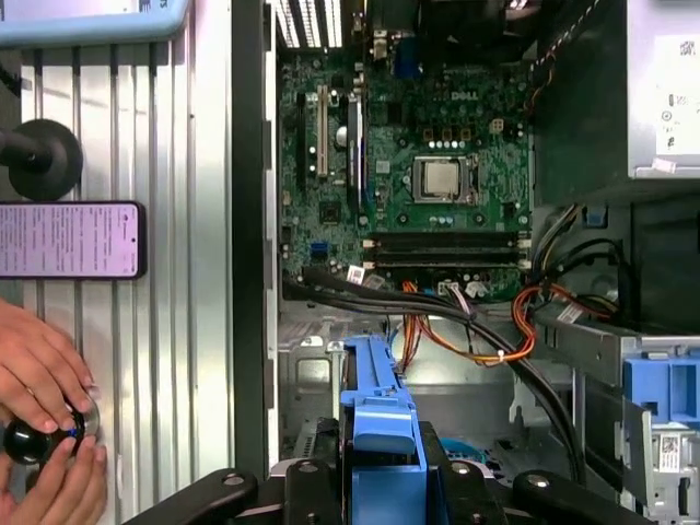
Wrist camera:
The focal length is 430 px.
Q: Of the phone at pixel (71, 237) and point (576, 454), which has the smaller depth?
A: Closer: point (576, 454)
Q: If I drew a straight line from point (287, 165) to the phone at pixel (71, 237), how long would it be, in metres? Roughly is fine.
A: Somewhere around 0.23 metres.
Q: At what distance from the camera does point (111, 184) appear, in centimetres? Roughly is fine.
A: Close to 44 centimetres.
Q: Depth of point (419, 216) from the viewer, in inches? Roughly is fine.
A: About 17 inches from the camera.
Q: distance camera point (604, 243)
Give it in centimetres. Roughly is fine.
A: Somewhere near 43 centimetres.
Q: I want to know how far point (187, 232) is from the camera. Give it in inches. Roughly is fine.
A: The depth is 17 inches.
